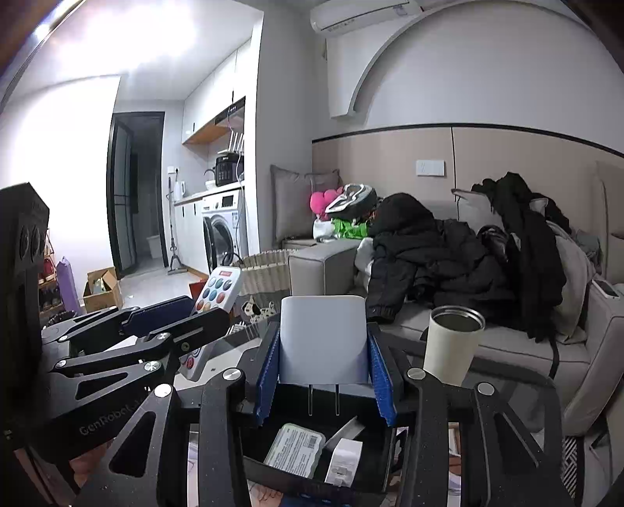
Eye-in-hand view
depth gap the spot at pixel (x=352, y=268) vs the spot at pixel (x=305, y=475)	0.8 m.
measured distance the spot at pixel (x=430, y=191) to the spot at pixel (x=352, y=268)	0.7 m.
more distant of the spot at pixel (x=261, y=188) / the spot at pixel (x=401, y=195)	The spot at pixel (x=261, y=188).
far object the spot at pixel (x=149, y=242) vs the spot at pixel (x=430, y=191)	The spot at pixel (x=149, y=242).
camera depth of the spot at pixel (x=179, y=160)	2.5 m.
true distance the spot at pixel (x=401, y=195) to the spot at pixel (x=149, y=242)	3.3 m.
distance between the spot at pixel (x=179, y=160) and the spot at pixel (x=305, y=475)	3.4 m.
